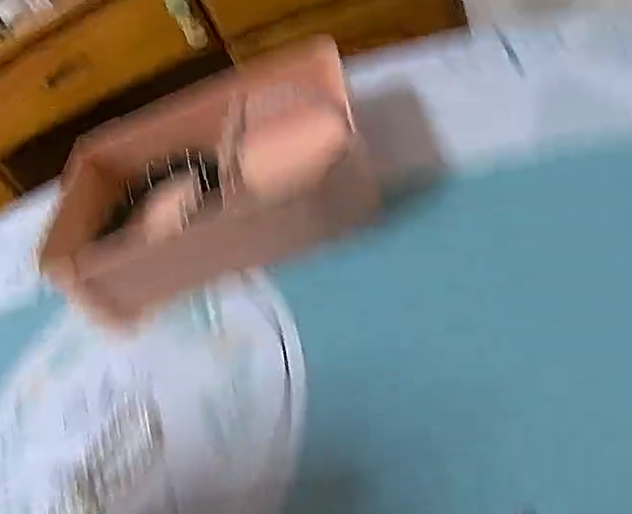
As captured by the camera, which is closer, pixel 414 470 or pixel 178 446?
pixel 414 470

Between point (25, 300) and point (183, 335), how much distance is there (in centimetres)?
15.8

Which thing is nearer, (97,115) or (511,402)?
(511,402)

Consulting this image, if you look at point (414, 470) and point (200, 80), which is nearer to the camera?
point (414, 470)

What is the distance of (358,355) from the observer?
0.225 meters

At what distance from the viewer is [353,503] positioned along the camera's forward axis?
183 mm

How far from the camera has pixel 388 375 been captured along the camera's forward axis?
21.3 centimetres

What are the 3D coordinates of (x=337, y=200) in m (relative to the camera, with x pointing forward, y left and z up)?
(0.253, -0.009, 0.025)

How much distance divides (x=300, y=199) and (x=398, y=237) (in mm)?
48

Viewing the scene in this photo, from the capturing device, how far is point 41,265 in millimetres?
281

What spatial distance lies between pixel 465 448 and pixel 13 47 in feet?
3.094

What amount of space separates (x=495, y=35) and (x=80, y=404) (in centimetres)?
33.6

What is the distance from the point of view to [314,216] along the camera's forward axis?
25.6cm

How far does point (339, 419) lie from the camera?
0.208 meters

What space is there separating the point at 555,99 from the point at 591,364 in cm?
16.7

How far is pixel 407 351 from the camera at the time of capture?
0.218m

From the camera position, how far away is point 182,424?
0.234 meters

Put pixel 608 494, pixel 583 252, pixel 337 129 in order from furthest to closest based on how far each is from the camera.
pixel 337 129, pixel 583 252, pixel 608 494

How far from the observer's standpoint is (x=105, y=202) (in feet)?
1.183

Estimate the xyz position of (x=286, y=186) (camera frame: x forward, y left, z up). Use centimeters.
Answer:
(24.2, 1.2, 2.9)

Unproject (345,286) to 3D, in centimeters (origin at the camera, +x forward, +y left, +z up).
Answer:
(25.3, -1.3, -1.3)

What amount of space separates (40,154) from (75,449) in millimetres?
980

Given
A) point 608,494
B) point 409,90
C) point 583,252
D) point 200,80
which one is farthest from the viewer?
point 200,80
